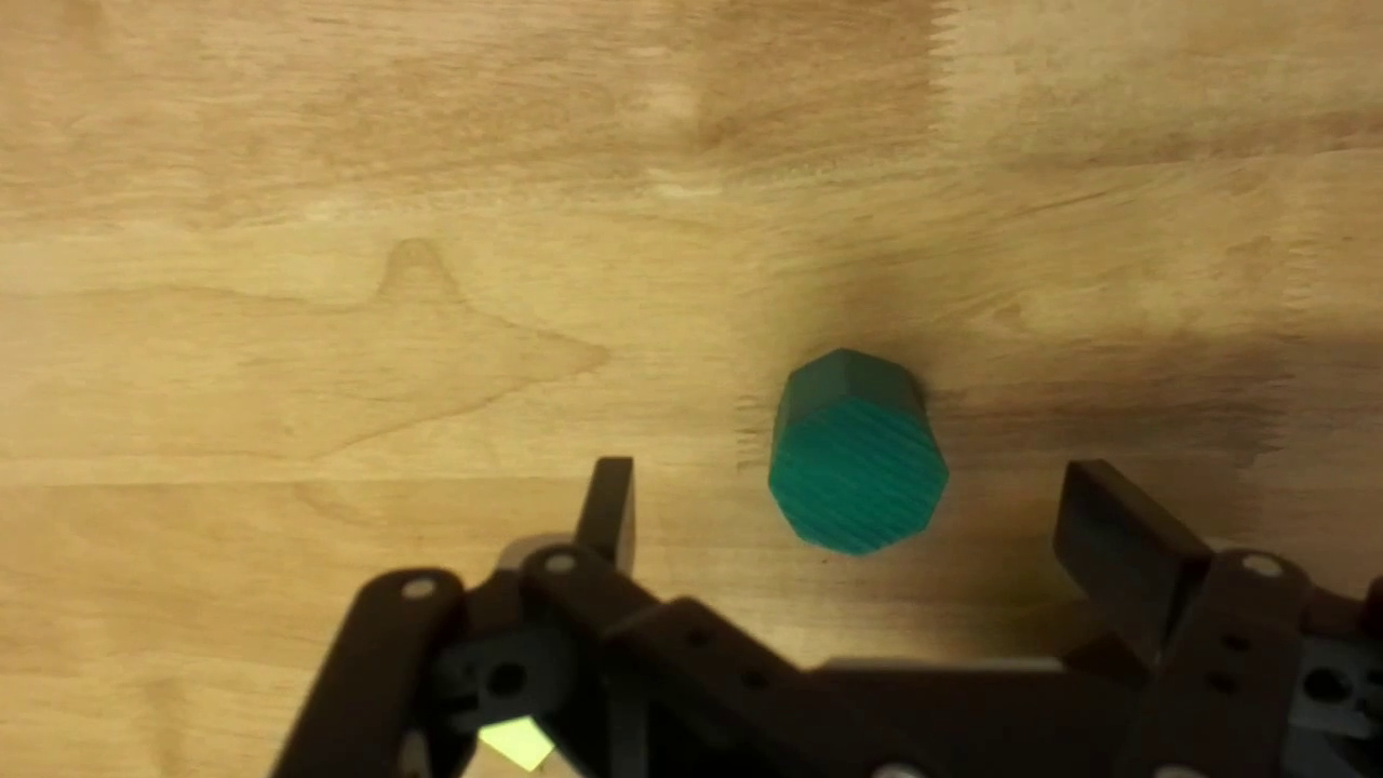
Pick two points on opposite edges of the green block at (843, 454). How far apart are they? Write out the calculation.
Physical size ≈ 3.7 cm
Endpoints: (768, 479), (931, 426)
Size in pixels = √((931 - 768)² + (479 - 426)²) = 171 px
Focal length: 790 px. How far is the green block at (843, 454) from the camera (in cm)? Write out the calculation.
Distance from the camera = focal length · physical size / size in pixels = 790 · 3.7 / 171 = 17.1 cm
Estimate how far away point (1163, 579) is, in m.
0.127
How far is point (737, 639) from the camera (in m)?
0.091
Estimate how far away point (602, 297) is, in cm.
21.0
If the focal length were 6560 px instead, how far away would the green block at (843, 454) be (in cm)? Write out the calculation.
Distance from the camera = focal length · physical size / size in pixels = 6560 · 3.7 / 171 = 141.9 cm
